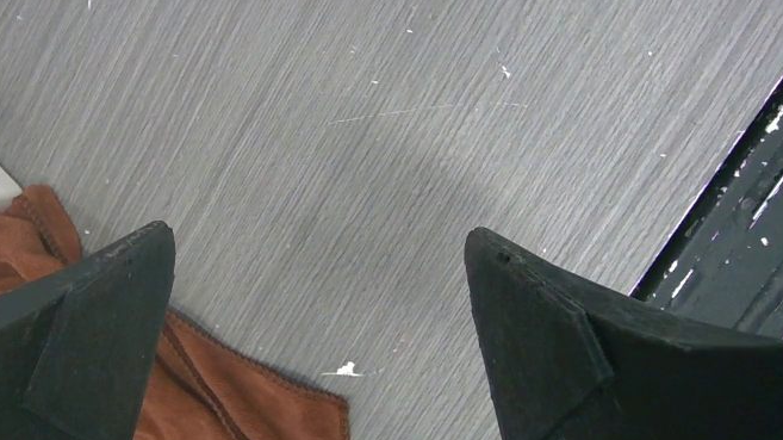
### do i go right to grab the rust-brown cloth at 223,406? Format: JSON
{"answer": false}

